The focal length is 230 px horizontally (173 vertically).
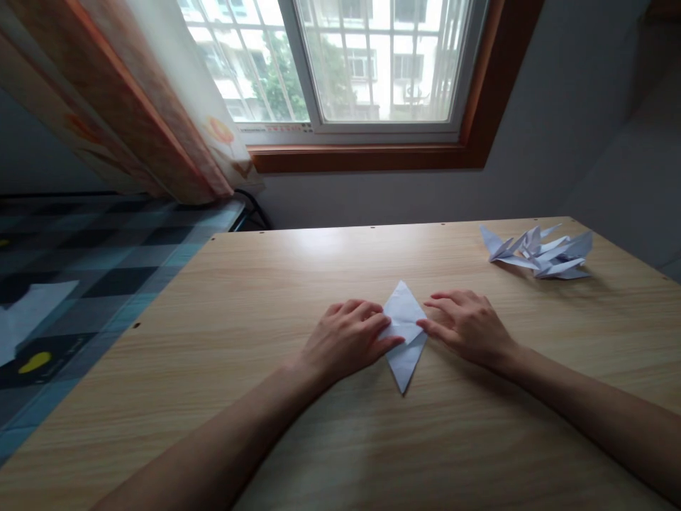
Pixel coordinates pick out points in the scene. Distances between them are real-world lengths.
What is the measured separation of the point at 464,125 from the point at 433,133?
0.12 metres

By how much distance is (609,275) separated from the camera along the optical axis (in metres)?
0.31

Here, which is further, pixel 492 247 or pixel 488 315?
pixel 492 247

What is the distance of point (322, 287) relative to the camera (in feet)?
1.32

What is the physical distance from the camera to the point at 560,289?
0.31m

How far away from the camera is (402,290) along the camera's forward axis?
1.197 ft

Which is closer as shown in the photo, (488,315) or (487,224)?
(488,315)

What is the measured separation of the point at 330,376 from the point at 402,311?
5.61 inches

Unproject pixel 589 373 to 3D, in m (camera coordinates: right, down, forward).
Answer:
(0.275, 0.178, 0.193)

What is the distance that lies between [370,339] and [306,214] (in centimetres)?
101.7

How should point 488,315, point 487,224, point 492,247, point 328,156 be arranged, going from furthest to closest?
1. point 328,156
2. point 487,224
3. point 492,247
4. point 488,315

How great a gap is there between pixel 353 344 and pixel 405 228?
0.37 m

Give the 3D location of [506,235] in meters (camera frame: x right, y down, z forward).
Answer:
(0.432, -0.072, 0.513)

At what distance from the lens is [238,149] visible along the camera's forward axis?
2.947 feet

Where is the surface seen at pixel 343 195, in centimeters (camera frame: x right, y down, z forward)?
(1.9, -36.9, 108.1)

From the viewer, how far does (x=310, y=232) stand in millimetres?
560

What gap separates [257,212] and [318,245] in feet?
2.28

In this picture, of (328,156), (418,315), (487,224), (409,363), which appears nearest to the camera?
(409,363)

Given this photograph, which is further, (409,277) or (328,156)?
(328,156)

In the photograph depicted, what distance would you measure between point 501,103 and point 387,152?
1.476 ft

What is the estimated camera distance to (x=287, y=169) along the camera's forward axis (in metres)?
0.97

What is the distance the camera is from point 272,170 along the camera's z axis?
3.232ft

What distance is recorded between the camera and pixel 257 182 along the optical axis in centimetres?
101.4
